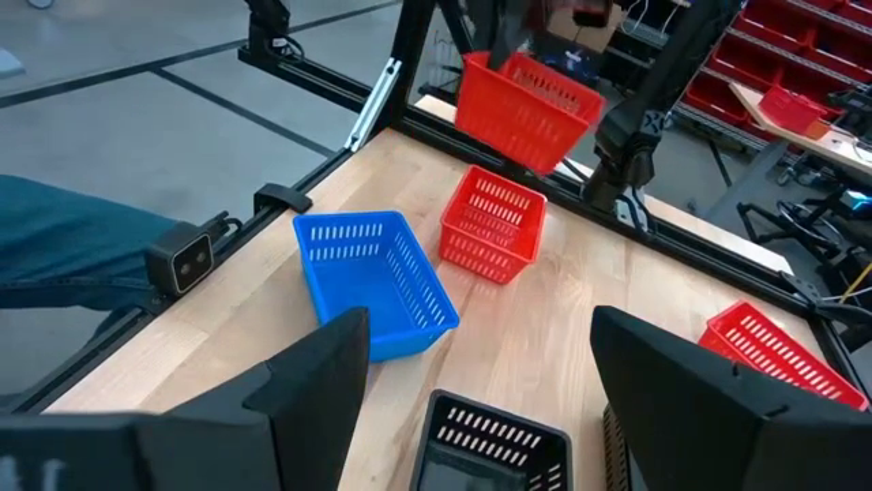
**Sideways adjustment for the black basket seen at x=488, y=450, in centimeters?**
That's 3 cm to the right.

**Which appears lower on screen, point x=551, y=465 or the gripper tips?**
Point x=551, y=465 is lower in the picture.

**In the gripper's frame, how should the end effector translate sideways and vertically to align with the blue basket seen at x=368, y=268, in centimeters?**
It's 9 cm to the left and 13 cm down in the gripper's frame.

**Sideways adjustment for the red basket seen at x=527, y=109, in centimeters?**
That's 6 cm to the right.

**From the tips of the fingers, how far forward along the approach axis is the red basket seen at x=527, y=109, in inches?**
Roughly 11 in.

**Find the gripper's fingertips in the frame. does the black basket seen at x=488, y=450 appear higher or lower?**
In the frame, the black basket seen at x=488, y=450 appears lower than the gripper's fingertips.

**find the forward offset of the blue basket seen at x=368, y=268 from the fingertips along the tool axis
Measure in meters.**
About 0.33 m along the axis.

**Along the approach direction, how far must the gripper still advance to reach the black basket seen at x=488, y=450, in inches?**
I'd say 7 in.

